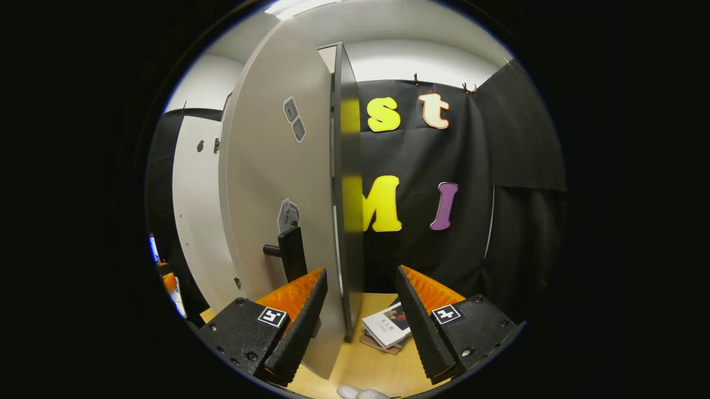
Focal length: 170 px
Less than 100 cm between the lens and the point at (390, 119)? True or false?
True

What is the depth value of the point at (437, 260)? Tell me briefly.
From the lens, the point at (437, 260) is about 88 cm away.

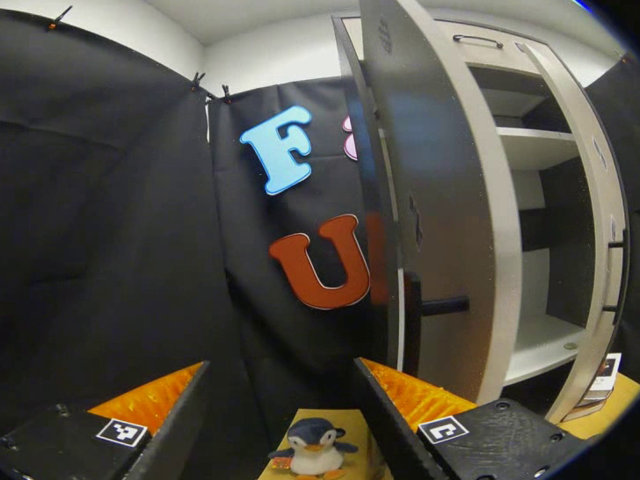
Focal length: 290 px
Less than 200 cm between the lens and the point at (330, 194)? True or false?
True

What is the depth value of the point at (232, 414)? Tell me briefly.
From the lens, the point at (232, 414) is about 82 cm away.

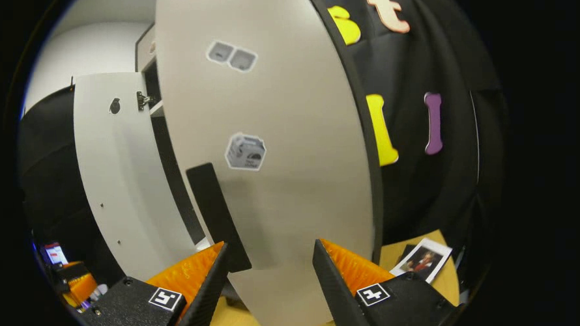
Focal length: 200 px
Less than 60 cm between the lens and the point at (348, 114)? True or false?
True

What is the depth value of the point at (144, 231)? Tell me briefly.
From the lens, the point at (144, 231) is about 34 cm away.

